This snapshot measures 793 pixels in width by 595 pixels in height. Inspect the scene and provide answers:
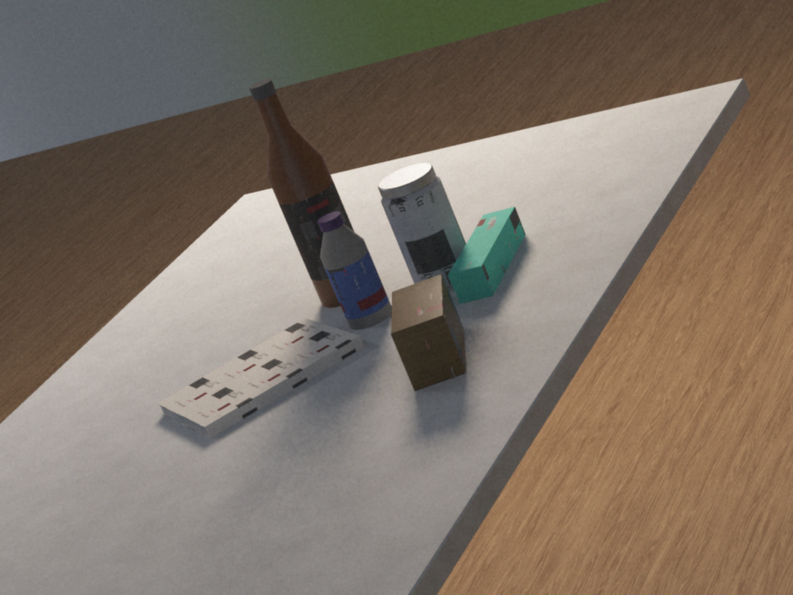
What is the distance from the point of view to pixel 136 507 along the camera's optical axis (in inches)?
84.65

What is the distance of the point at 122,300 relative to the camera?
19.296ft

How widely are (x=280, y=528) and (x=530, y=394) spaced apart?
11.68 inches

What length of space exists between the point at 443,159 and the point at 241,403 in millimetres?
774

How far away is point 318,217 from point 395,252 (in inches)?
7.36

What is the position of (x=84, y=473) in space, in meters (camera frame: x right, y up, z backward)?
(-0.370, -0.209, -2.304)

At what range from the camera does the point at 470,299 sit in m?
2.340

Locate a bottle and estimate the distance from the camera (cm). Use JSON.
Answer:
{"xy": [299, 186], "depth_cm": 244.3}

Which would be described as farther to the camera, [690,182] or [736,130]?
[736,130]

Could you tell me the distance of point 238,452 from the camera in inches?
86.04

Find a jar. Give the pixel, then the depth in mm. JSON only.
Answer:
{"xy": [422, 221], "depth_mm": 2374}

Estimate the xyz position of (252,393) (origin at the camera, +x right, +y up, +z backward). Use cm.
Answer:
(-17.0, -11.3, -229.2)

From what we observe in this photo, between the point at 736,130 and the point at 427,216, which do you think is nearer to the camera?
the point at 427,216

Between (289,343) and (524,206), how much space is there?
398mm

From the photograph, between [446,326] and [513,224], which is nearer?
[446,326]

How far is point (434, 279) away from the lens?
2.236 meters

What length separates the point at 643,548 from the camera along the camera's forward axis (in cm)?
337.2

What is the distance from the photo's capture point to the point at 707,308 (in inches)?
165.32

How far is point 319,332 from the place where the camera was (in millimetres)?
2394
